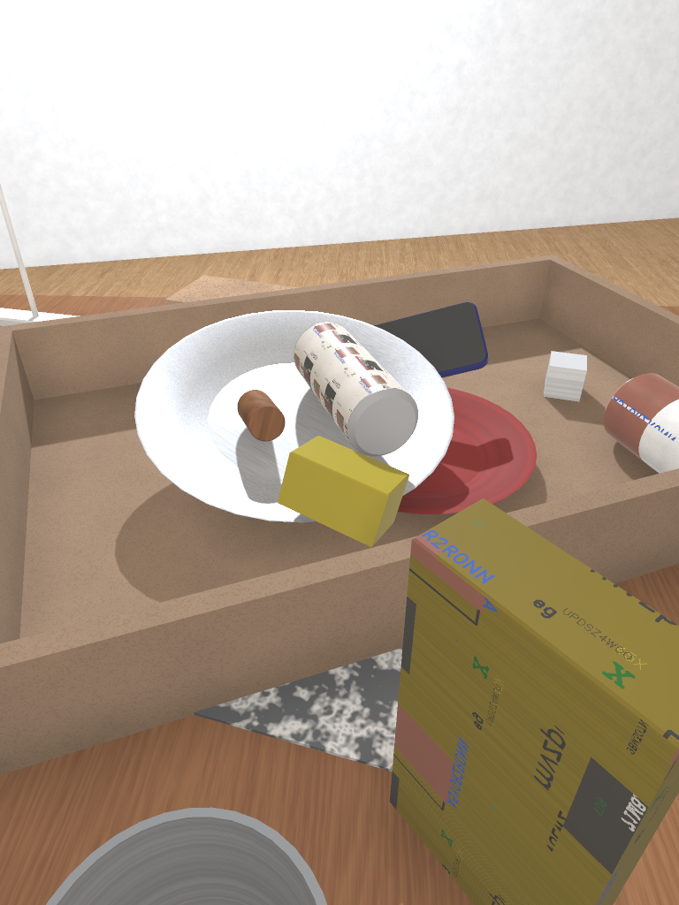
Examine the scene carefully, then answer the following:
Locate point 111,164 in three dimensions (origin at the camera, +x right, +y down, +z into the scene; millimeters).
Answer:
(-1177, -1488, 3284)

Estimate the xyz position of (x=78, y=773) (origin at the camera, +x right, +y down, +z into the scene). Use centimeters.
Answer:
(-13.0, 15.9, 31.5)

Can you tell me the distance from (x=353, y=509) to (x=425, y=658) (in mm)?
163

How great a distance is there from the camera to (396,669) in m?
0.36

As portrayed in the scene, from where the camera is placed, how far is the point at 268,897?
21.8 centimetres

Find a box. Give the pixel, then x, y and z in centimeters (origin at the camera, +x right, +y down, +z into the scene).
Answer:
(342, 490), at (0.2, 2.3, 38.2)

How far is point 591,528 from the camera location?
375 mm

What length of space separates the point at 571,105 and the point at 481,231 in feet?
2.73

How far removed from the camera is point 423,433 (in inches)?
19.44

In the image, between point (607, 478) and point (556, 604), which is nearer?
point (556, 604)

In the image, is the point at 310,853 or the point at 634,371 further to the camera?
the point at 634,371

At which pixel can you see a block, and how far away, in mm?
(565, 376), 598 mm

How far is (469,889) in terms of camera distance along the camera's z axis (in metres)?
0.27

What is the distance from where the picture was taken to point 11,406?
0.50 meters

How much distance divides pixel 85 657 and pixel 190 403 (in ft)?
0.84

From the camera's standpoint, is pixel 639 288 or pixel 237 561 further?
pixel 639 288

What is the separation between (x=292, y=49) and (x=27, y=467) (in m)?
3.37

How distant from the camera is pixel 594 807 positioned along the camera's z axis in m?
0.18

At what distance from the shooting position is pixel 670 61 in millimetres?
3672
